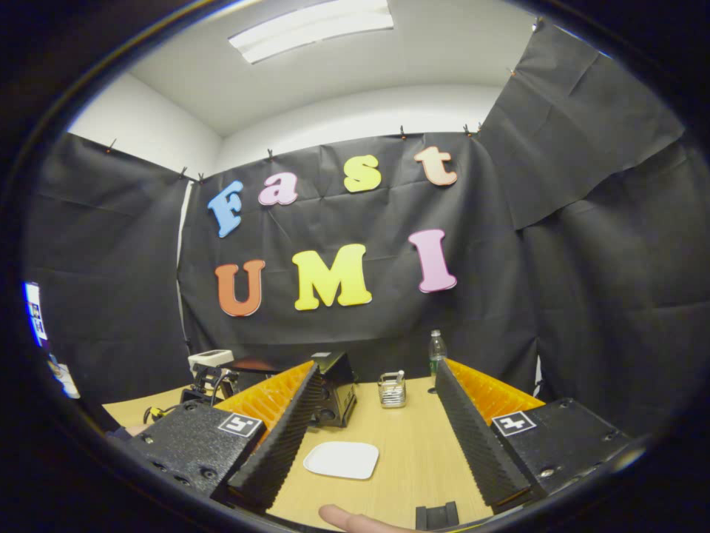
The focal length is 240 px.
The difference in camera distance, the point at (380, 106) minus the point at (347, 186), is 600 mm.
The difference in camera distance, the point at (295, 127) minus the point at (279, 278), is 904 mm.
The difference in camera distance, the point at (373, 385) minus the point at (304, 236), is -376 mm.
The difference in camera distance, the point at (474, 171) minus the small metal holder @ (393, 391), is 451 mm.
